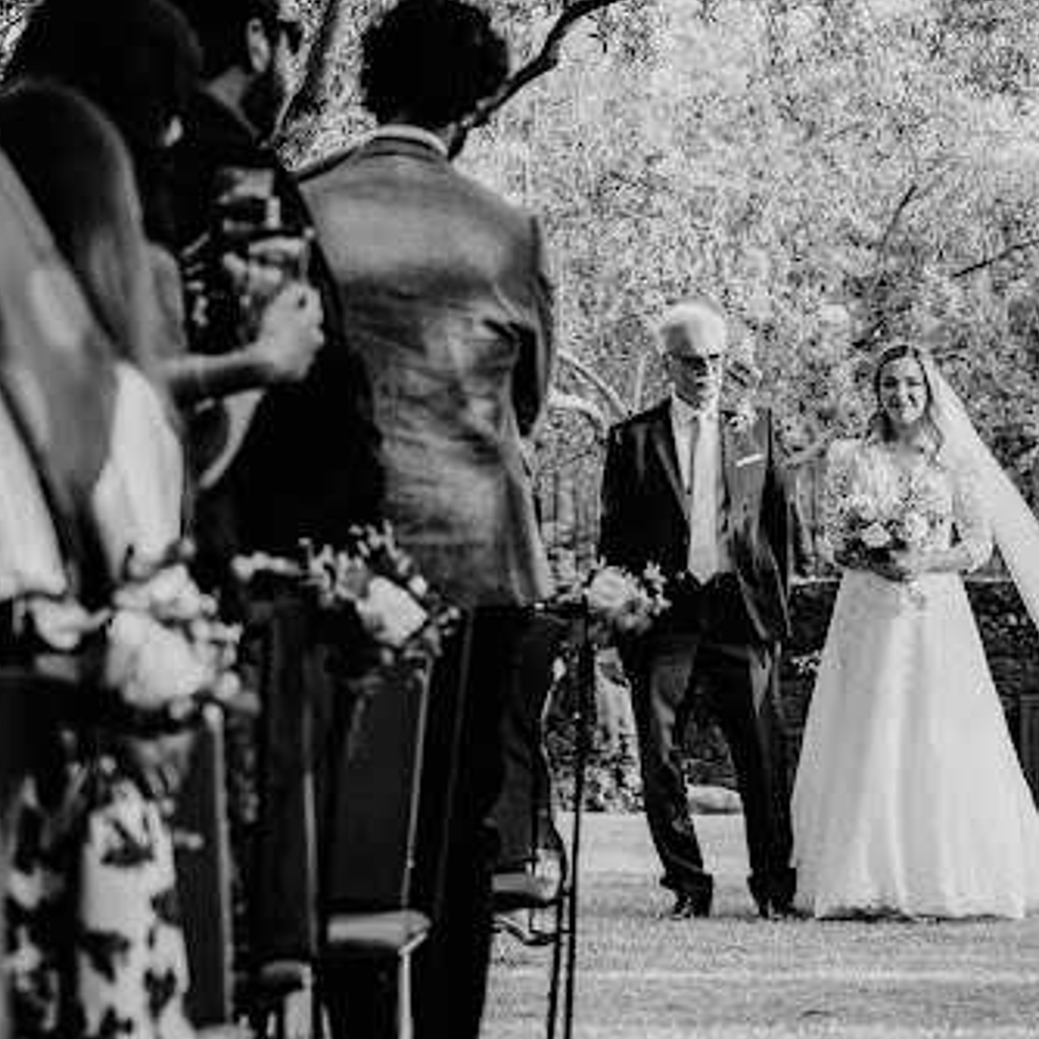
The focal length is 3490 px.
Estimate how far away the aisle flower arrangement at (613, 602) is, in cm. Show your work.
Opposite edges: (552, 598), (669, 608)
Actual span ≈ 30.8 cm
Span in the image = √((669 - 552)² + (608 - 598)²) = 117 px
Distance = focal length × actual span / span in the image = 3490 × 30.8 / 117 = 918.7 cm
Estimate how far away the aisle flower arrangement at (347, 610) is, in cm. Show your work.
Opposite edges: (240, 600), (438, 600)
Actual span ≈ 34.3 cm
Span in the image = 438 - 240 = 198 px
Distance = focal length × actual span / span in the image = 3490 × 34.3 / 198 = 604.6 cm
